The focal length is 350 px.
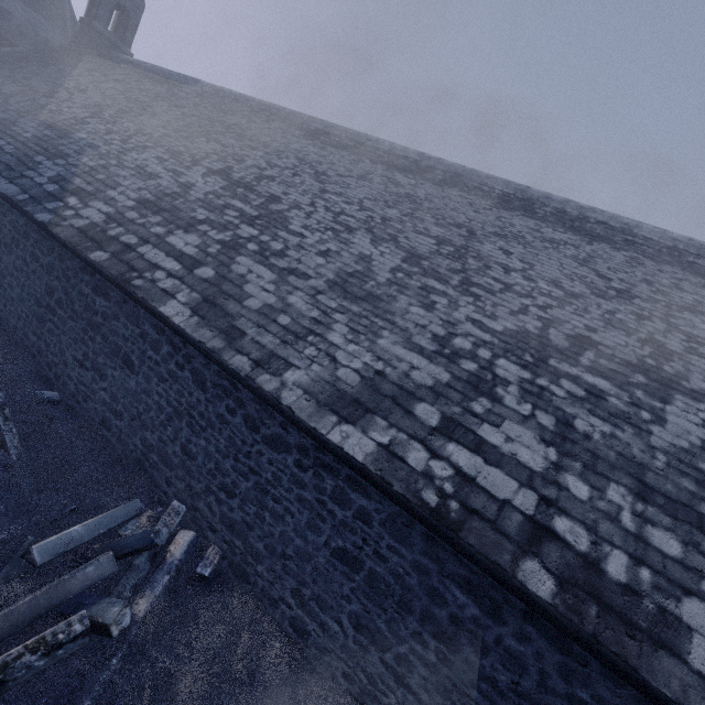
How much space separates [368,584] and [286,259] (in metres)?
5.32

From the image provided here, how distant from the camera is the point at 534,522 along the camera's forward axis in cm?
369

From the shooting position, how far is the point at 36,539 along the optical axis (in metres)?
4.08

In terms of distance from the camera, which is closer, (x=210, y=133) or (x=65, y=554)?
(x=65, y=554)

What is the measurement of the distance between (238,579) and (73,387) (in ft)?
15.5

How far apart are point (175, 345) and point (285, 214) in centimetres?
396

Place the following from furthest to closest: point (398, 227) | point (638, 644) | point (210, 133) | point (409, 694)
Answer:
point (210, 133) > point (398, 227) > point (409, 694) > point (638, 644)

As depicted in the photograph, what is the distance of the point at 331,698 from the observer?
3924mm

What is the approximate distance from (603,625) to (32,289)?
10.4 meters

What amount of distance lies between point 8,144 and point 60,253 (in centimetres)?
532

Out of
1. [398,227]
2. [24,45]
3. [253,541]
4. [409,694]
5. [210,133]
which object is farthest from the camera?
[24,45]

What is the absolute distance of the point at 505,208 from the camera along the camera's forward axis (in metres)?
9.15

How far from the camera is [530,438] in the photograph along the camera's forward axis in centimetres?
434

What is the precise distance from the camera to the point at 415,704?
383 cm

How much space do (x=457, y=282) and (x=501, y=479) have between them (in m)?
3.81

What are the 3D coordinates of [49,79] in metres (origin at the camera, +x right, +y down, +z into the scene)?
(-11.47, -10.30, 13.32)

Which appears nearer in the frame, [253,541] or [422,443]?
[422,443]

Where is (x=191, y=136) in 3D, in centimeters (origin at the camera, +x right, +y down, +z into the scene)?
(-482, -647, 1053)

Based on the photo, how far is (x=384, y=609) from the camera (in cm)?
401

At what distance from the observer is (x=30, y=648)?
3.04 metres

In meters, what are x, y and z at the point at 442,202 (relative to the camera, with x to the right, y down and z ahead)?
(2.32, -3.88, 9.10)

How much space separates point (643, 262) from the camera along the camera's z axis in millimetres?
7648

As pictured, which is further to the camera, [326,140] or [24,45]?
[24,45]
